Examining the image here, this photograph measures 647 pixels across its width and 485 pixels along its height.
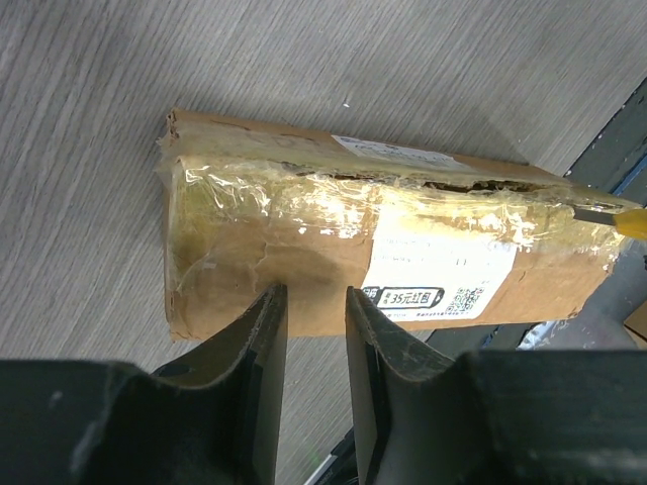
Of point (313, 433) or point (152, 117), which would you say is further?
point (313, 433)

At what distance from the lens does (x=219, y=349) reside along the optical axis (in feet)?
0.278

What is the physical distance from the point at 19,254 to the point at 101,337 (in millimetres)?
62

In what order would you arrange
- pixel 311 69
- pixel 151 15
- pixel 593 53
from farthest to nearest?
pixel 593 53, pixel 311 69, pixel 151 15

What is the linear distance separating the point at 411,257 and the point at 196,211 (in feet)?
0.284

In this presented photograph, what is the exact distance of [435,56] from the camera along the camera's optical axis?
20.6 centimetres

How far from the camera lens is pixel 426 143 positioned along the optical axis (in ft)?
0.754

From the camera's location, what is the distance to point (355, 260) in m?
0.154

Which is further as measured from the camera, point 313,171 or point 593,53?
point 593,53

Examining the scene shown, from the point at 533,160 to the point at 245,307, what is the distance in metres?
0.222

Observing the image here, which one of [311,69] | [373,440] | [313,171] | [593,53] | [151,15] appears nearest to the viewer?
[373,440]

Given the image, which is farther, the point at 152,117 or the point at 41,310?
the point at 41,310

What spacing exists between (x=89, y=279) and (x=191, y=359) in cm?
15.2

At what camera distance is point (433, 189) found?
0.506ft

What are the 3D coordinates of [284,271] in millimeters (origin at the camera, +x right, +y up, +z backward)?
(-14, -10, -145)

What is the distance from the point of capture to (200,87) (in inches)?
6.90

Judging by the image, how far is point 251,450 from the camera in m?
0.070

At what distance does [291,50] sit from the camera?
0.181 meters

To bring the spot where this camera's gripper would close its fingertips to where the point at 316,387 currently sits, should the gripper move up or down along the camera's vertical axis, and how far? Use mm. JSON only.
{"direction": "down", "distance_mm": 90}

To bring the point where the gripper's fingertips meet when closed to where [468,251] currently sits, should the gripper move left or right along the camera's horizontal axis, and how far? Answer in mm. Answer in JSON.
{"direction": "right", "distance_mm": 66}

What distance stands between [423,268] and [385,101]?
9.5 centimetres

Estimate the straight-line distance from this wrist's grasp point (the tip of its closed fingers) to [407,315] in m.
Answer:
0.054

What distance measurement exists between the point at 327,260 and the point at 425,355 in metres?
0.072

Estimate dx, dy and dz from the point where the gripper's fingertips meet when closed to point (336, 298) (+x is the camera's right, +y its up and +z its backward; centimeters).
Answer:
(0.8, -0.3, -1.1)

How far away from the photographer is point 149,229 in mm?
198

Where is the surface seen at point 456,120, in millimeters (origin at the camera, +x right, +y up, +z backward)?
(77, 72, -230)

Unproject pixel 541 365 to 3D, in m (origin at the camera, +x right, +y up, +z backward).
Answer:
(0.019, -0.010, -0.034)
